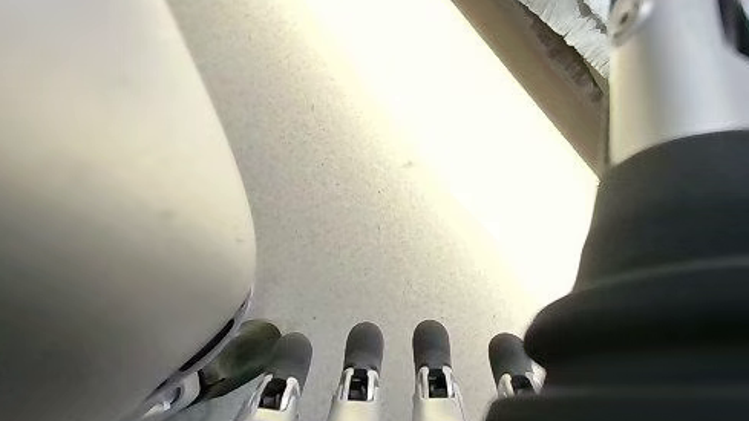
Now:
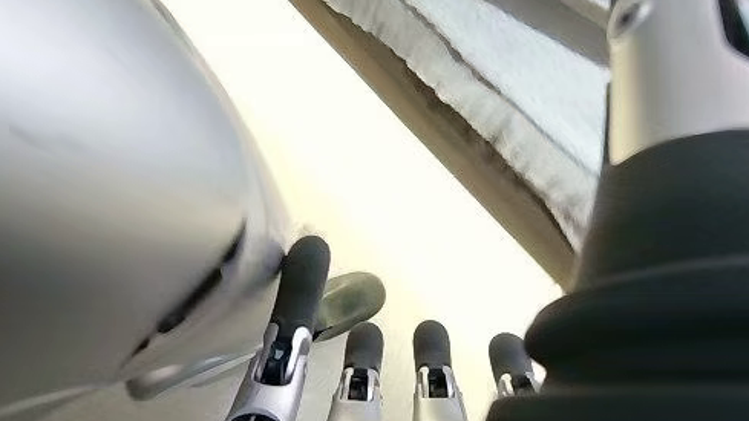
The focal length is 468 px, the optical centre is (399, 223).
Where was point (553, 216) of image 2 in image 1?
hidden
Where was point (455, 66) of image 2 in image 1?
[583, 18]
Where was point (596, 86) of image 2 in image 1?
hidden
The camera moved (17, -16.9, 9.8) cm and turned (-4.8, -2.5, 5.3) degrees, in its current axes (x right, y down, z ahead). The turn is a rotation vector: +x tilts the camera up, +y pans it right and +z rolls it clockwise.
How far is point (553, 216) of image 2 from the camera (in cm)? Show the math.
In image 1: hidden, so can't triangulate
Depth ≈ 46.7 cm
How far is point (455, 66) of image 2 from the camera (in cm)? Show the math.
In image 1: (583, 18)
Lens distortion: small
Without the rotation = (583, 18) rotated by (4.8, 2.5, -5.3) degrees = (593, -53)
Parallax in x = 593 − 455 = 138 px
Pixels from centre = 593 − 399 = 194 px
Depth = (focal length × move right − pixels from centre × move ahead) / parallax = (468 × 17 − 194 × 9.8) / 138 = (7956 − 1901.2) / 138 = 6054.8 / 138 = 43.9 cm
